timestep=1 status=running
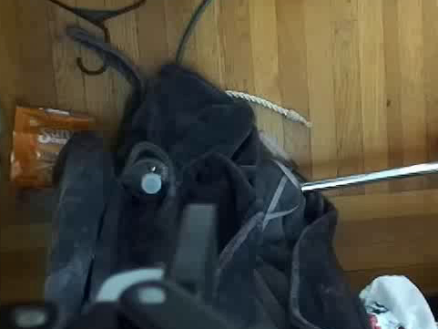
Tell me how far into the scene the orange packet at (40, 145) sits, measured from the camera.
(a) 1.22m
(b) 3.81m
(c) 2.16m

a

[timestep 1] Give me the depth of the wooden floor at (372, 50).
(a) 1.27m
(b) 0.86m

a

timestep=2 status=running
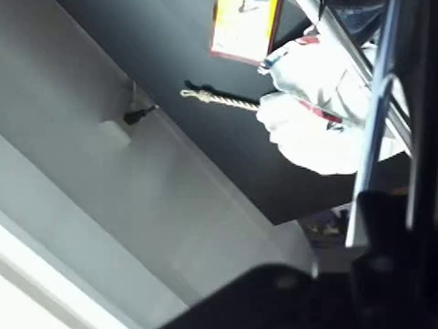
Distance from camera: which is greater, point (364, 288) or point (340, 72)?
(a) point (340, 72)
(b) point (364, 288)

a

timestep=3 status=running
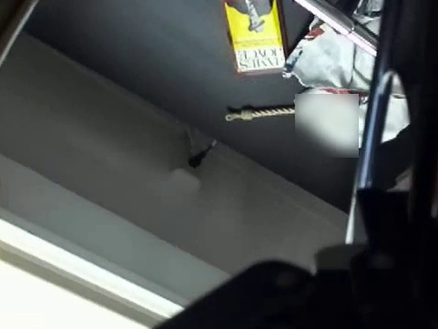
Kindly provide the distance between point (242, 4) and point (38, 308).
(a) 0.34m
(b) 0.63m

b

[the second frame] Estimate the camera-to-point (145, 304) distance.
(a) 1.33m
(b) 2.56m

a

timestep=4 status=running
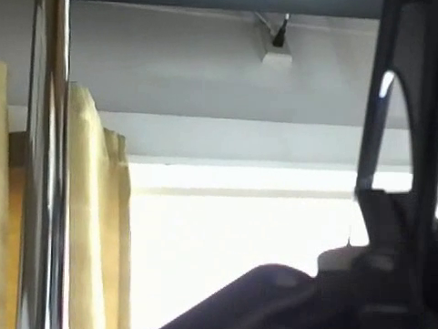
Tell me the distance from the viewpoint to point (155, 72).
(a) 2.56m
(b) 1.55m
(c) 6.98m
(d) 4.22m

b

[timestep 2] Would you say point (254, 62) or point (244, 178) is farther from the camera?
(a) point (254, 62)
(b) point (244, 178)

b

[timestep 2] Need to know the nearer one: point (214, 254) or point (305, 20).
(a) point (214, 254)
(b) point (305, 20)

b

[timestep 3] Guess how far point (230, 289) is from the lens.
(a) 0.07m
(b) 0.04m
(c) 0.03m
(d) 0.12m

d

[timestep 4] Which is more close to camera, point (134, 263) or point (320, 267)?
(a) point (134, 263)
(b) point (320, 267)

b

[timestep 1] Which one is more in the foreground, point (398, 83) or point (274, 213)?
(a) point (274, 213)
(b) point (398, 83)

a

